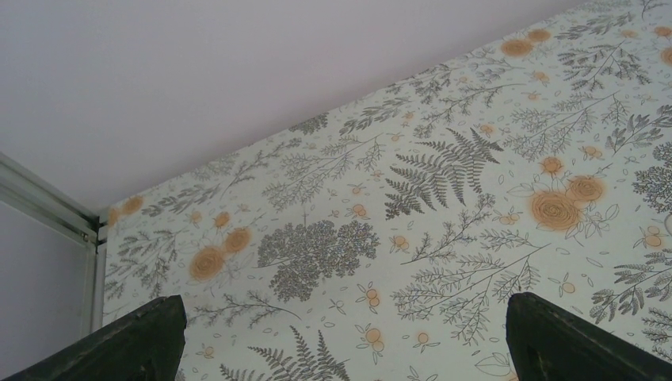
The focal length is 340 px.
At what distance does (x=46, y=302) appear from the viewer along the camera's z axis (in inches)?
14.60

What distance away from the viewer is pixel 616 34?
45.1 centimetres

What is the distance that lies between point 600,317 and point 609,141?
19.4 centimetres

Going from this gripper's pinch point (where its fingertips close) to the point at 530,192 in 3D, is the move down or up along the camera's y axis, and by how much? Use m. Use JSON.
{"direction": "up", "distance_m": 0.032}

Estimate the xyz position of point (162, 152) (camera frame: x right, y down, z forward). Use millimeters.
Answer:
(-232, -50, 451)

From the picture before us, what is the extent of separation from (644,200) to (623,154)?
0.057 meters

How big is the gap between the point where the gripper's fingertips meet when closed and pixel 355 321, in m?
0.232

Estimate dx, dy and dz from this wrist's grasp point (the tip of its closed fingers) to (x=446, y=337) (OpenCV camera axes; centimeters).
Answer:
(9.0, 9.0, 19.2)

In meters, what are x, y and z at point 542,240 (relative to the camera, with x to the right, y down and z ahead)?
(0.191, 0.047, 0.318)

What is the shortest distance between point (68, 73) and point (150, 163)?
0.139 meters

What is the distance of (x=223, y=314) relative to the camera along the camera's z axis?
33.9 centimetres

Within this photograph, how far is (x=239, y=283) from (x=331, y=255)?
100 mm

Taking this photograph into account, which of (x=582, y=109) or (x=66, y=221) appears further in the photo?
(x=66, y=221)

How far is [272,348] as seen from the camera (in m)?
0.311

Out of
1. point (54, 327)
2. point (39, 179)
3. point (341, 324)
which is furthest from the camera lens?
point (39, 179)

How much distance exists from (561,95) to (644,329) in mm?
268

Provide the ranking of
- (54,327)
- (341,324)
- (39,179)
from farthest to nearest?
(39,179), (54,327), (341,324)

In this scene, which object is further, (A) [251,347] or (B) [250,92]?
(B) [250,92]

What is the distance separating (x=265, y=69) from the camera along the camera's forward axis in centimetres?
42.4

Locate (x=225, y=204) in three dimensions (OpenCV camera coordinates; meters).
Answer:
(-0.137, 0.018, 0.421)

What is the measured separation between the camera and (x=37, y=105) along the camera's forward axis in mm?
362

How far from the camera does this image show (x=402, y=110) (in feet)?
1.479

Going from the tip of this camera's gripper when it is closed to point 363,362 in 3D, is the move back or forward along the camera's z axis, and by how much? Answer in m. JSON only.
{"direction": "forward", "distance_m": 0.194}

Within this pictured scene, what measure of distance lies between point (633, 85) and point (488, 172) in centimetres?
21.3

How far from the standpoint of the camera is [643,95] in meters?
0.387

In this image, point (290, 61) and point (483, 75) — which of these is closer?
point (290, 61)

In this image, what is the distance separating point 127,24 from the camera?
13.47 inches
